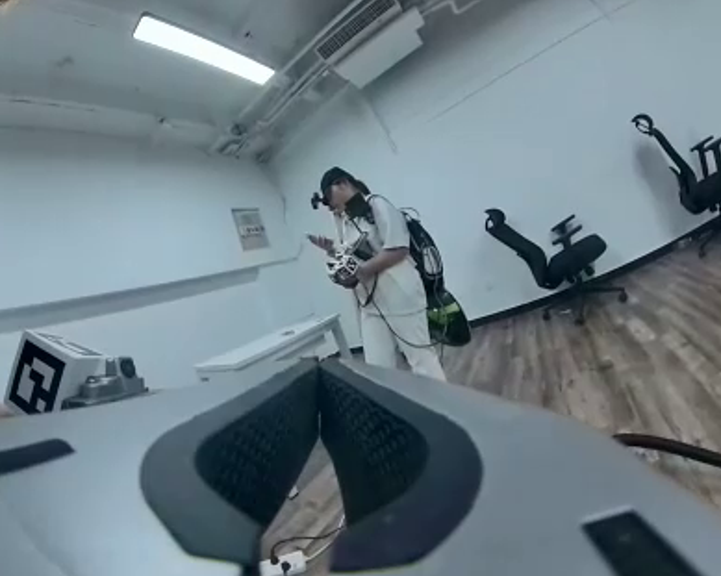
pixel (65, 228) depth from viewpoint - 1.6 m.
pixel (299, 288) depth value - 4.0 m.
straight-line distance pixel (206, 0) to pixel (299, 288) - 3.6 m.
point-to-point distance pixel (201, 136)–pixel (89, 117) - 1.3 m.
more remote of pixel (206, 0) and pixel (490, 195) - Pixel (490, 195).
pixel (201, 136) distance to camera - 2.7 m.
